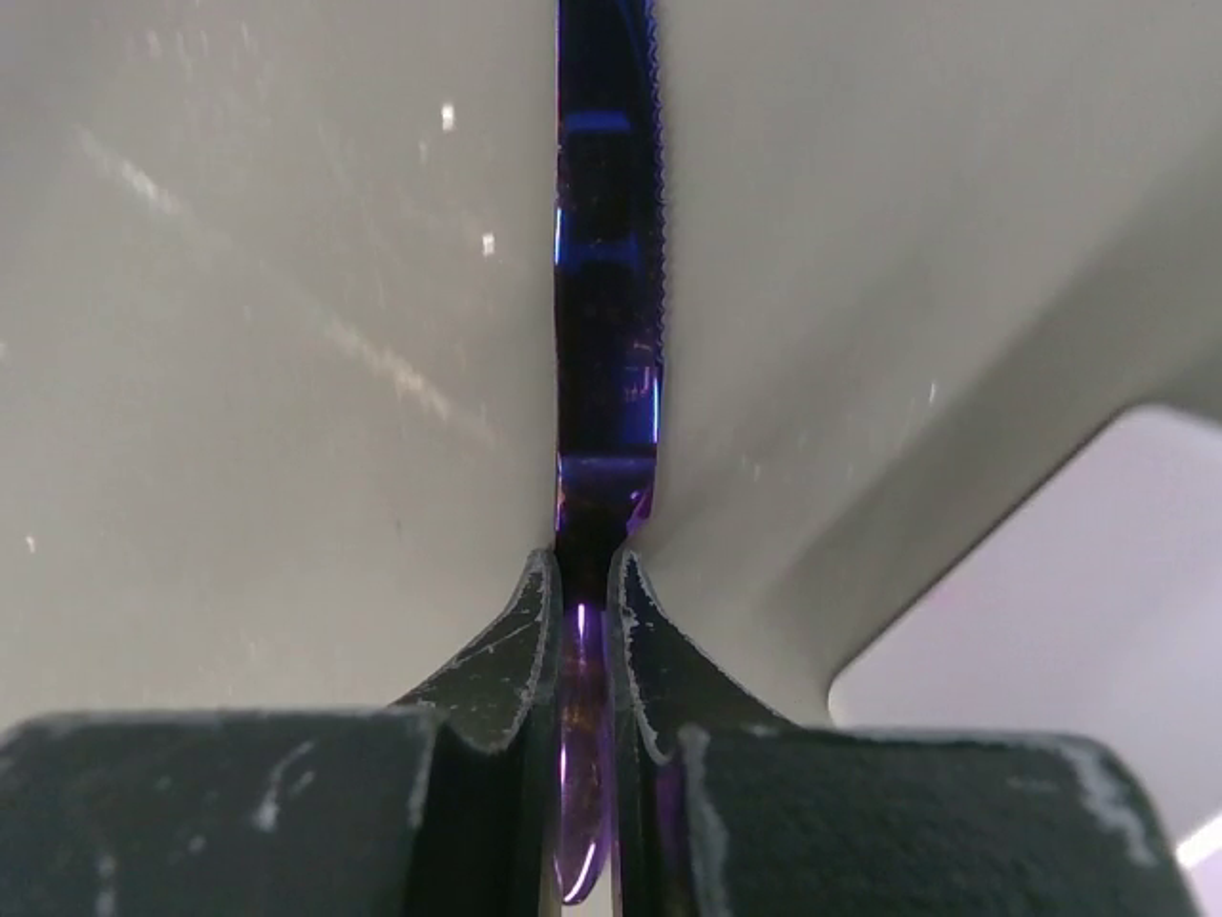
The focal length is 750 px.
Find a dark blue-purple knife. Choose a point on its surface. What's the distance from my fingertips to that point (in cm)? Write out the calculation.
Where the fingertips would meet: pixel (592, 566), depth ≈ 14.9 cm
Dark blue-purple knife: pixel (608, 132), depth ≈ 12.2 cm
Forward = object depth - fingertip depth = 12.2 - 14.9 = -2.7 cm
Right of the fingertips ≈ 0.3 cm
Down from the fingertips ≈ -7.5 cm
Distance = √(forward² + right² + down²) = √((-2.7)² + 0.3² + (-7.5)²) = 8.0 cm
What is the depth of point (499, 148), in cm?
12.5
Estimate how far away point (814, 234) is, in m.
0.131
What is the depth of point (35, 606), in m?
0.152
